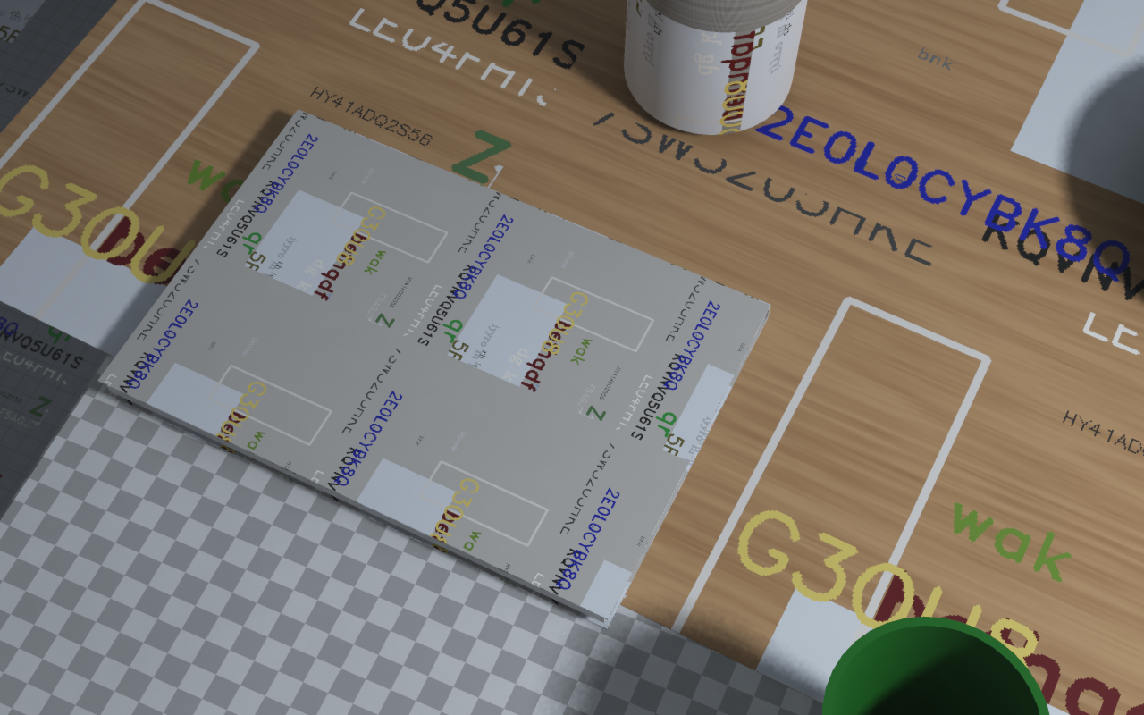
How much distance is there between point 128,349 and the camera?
0.656m

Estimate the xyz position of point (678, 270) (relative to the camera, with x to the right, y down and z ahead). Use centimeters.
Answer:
(4.3, -3.5, 67.7)

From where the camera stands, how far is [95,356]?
148.6 centimetres

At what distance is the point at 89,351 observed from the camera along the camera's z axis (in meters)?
1.488

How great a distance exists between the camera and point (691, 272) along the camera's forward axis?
678 mm

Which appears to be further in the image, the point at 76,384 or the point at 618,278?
the point at 76,384

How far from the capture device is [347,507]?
63.3 centimetres

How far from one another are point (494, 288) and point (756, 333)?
0.105 m

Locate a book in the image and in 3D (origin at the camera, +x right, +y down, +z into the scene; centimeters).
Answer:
(444, 362), at (-4.9, 0.2, 65.4)

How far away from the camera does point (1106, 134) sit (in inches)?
28.61

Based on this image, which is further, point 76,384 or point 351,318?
point 76,384

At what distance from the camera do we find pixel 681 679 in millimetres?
601

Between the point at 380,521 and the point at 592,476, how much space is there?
0.080 m

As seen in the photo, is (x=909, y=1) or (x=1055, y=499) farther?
(x=909, y=1)

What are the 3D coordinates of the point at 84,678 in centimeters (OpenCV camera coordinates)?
(-17.2, 11.3, 59.9)

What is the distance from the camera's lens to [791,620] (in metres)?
0.613

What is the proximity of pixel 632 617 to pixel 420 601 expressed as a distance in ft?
0.252

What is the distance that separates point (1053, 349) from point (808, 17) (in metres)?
0.192
